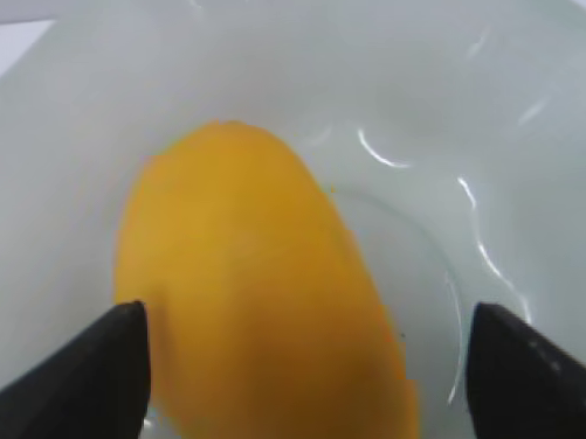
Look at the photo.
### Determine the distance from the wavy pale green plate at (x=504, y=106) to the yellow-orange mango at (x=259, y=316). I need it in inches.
I get 3.7 in.

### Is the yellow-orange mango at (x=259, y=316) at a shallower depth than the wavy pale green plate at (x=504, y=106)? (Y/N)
Y

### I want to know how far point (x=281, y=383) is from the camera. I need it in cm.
12.5 cm or so.

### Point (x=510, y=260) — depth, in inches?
About 7.2 in.

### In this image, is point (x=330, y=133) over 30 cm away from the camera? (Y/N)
N

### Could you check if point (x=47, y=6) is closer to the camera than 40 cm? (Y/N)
Y

